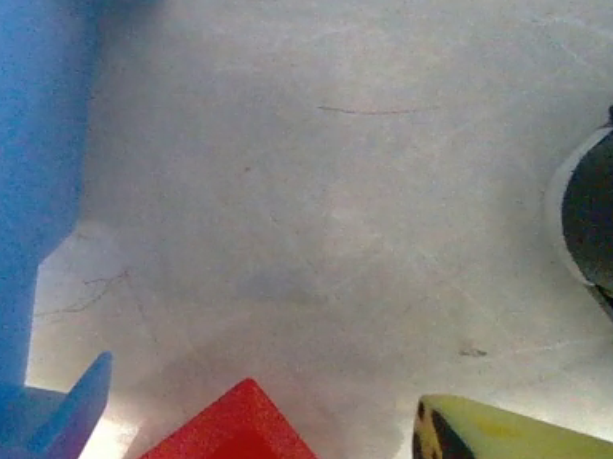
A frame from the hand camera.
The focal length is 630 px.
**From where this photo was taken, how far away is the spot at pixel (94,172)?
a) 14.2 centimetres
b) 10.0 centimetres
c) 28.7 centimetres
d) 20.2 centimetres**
b)

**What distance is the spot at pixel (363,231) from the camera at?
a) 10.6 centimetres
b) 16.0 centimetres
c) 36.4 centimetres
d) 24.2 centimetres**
a)

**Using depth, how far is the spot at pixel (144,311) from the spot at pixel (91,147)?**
2.9 centimetres

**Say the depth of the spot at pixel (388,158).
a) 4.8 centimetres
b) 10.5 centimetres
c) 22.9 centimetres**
b)

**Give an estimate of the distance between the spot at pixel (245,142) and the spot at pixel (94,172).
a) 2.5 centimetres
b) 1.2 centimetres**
a)

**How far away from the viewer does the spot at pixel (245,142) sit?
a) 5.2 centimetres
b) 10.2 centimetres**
b)

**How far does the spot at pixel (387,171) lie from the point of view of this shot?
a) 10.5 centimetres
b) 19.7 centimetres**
a)

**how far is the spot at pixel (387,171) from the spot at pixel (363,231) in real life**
1.1 centimetres

